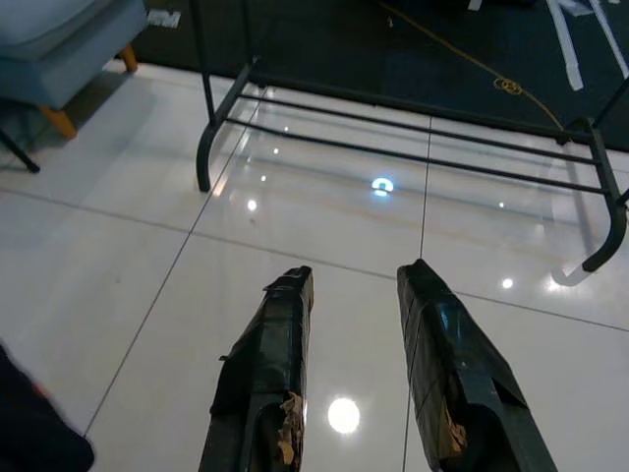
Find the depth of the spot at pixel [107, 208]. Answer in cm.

The depth is 91.8 cm.

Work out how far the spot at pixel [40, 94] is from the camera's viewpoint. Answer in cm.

I'd estimate 88.8 cm.

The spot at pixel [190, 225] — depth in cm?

Roughly 90.6 cm from the viewpoint.

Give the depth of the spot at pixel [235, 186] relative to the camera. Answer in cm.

I'd say 97.9 cm.

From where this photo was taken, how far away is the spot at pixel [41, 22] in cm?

The spot at pixel [41, 22] sits about 80.8 cm away.

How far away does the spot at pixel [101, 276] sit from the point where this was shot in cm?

Roughly 82.3 cm from the viewpoint.

